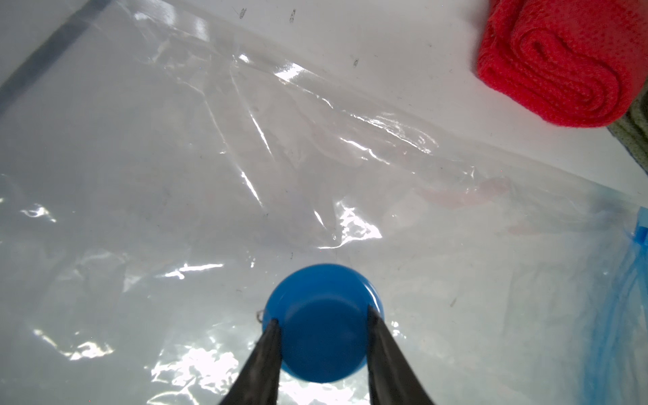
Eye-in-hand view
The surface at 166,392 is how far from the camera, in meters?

Approximately 0.15 meters.

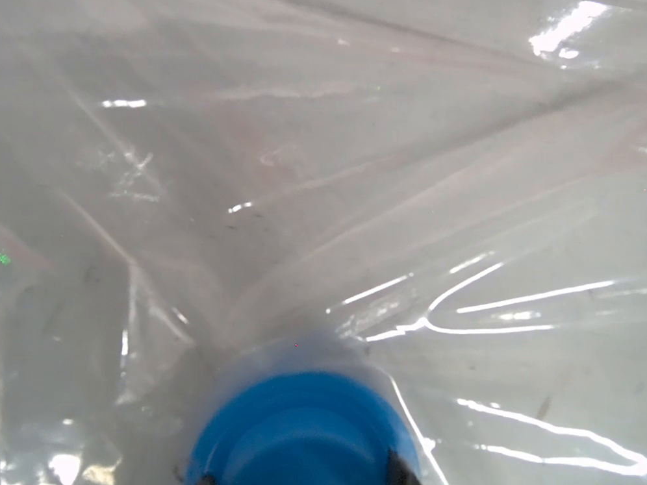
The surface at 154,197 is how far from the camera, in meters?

Approximately 0.09 meters.

